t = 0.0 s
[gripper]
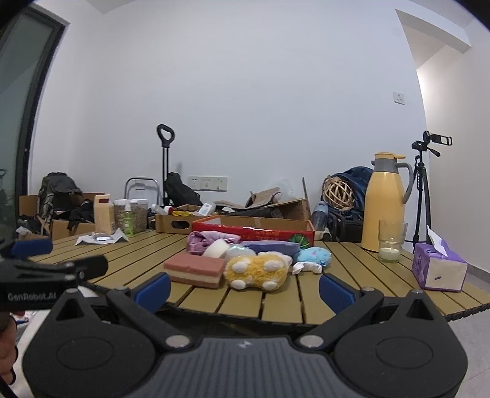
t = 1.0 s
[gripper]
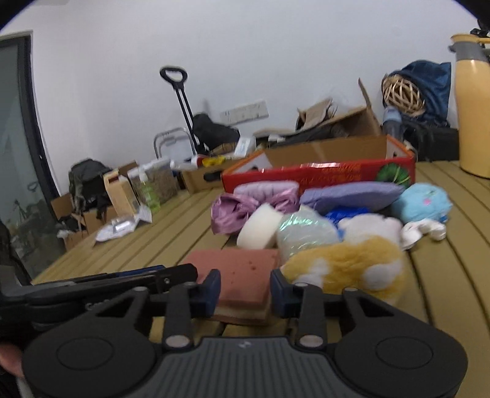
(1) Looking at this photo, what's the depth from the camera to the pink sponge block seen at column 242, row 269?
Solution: 7.8 inches
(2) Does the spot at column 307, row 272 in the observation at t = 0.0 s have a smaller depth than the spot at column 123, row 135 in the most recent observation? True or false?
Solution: True
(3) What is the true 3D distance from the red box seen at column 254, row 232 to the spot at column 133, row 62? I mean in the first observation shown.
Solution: 70.2 inches
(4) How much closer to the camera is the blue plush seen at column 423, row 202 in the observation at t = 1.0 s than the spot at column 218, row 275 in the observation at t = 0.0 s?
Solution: 5.9 inches
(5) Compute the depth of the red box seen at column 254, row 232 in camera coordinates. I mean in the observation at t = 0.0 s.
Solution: 22.4 inches
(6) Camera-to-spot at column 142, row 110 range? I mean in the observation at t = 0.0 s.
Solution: 54.4 inches
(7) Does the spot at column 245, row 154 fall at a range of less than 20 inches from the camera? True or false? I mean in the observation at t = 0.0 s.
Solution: False
